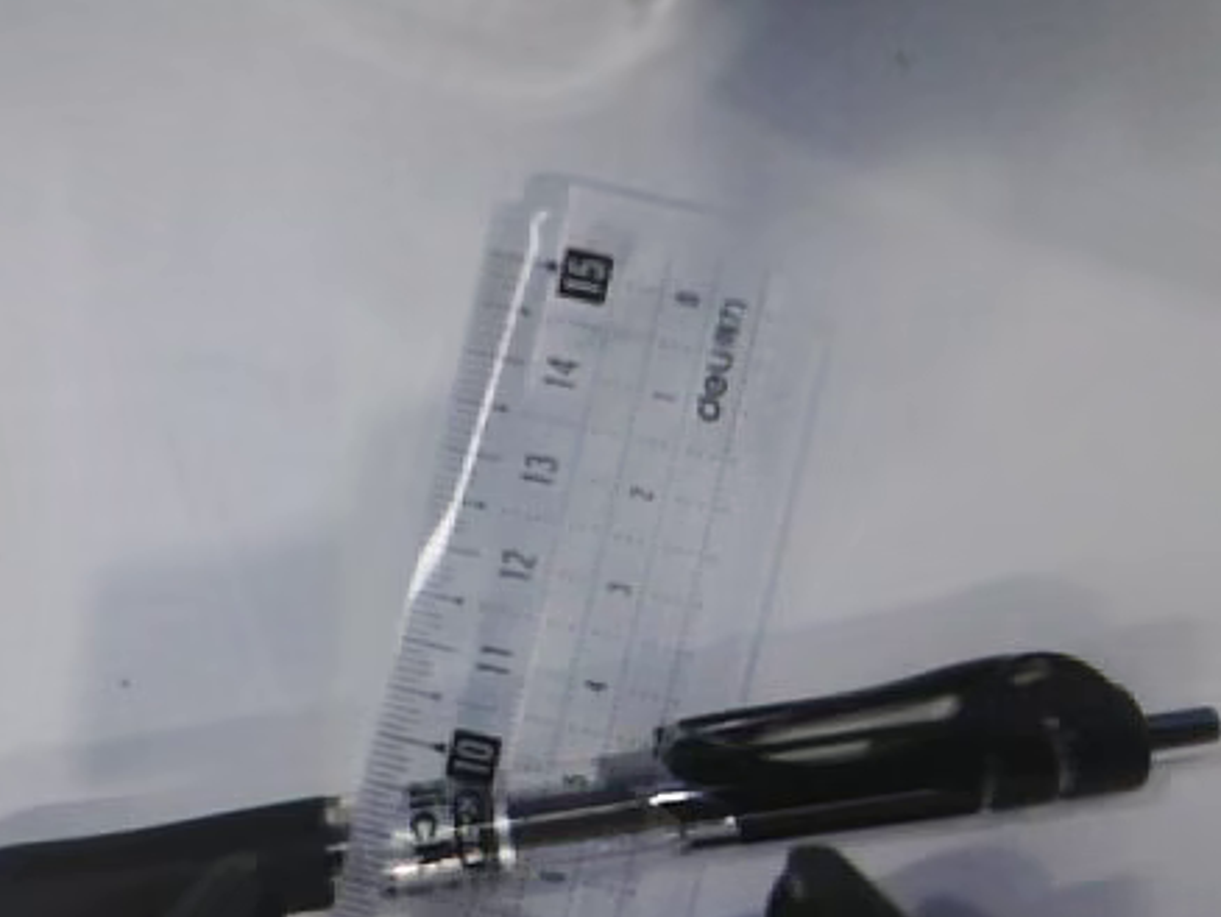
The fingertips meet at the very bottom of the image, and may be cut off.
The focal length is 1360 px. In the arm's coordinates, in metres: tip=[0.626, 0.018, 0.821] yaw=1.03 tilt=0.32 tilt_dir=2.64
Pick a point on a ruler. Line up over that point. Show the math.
Ruler: at (639, 372)
Spot straight below the gripper: (515, 818)
Gap right in the image ~ 0.014 m
Gap up in the image ~ 0.048 m
Image right, in the arm's axes = (cos(yaw), sin(yaw)) = (cos(1.03), sin(1.03)) = (0.515, 0.857)
Image up, in the arm's axes = (-sin(yaw), cos(yaw)) = (-0.857, 0.515)
Move = gap right * image right + gap up * image up = 0.014 * (0.515, 0.857) + 0.048 * (-0.857, 0.515) = (-0.034, 0.037) m
Goal = tip + move = (0.626, 0.018) + (-0.034, 0.037) = (0.592, 0.055) m
Distance to move = sqrt((-0.034)**2 + 0.037**2) = 0.050 m
Already lined up (within 0.02 m)? 0.050 >= 0.02, so no
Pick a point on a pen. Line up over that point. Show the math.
Pen: at (1016, 728)
Spot straight below the gripper: (515, 818)
Gap right in the image ~ 0.052 m
Gap up in the image ~ 0.010 m
Image right, in the arm's axes = (cos(yaw), sin(yaw)) = (cos(1.03), sin(1.03)) = (0.515, 0.857)
Image up, in the arm's axes = (-sin(yaw), cos(yaw)) = (-0.857, 0.515)
Move = gap right * image right + gap up * image up = 0.052 * (0.515, 0.857) + 0.010 * (-0.857, 0.515) = (0.018, 0.050) m
Goal = tip + move = (0.626, 0.018) + (0.018, 0.050) = (0.644, 0.068) m
Distance to move = sqrt(0.018**2 + 0.050**2) = 0.053 m
Already lined up (within 0.02 m)? 0.053 >= 0.02, so no
